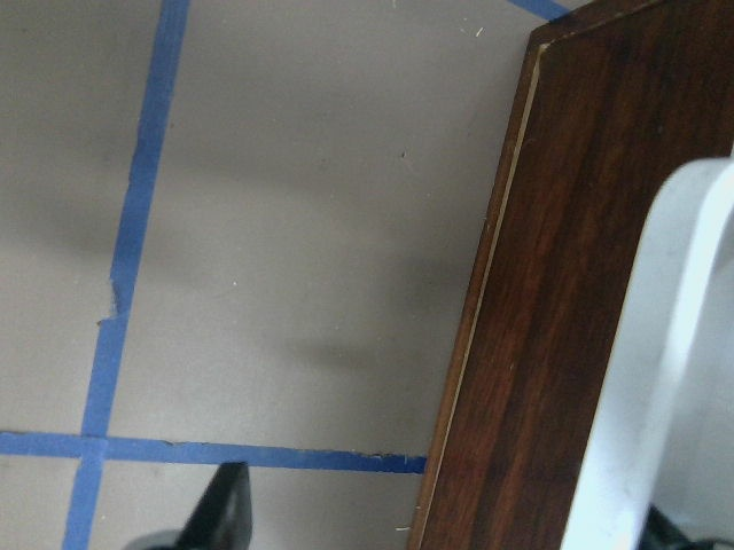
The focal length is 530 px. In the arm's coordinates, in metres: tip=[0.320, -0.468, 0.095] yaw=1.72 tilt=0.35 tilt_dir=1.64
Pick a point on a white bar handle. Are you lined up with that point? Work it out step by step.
White bar handle: pixel (655, 378)
Spot straight below the gripper: (324, 375)
Offset right in the picture: about 0.045 m
Offset up in the picture: about 0.037 m
Picture right, in the arm's axes = (cos(yaw), sin(yaw)) = (cos(1.72), sin(1.72)) = (-0.149, 0.989)
Picture up, in the arm's axes = (-sin(yaw), cos(yaw)) = (-0.989, -0.149)
Move = offset right * picture right + offset up * picture up = 0.045 * (-0.149, 0.989) + 0.037 * (-0.989, -0.149) = (-0.043, 0.039) m
New position = tip + move = (0.320, -0.468) + (-0.043, 0.039) = (0.277, -0.429) m
Distance to move = sqrt((-0.043)^2 + 0.039^2) = 0.058 m
Lined up (within 0.02 m)? 0.058 >= 0.02, so no
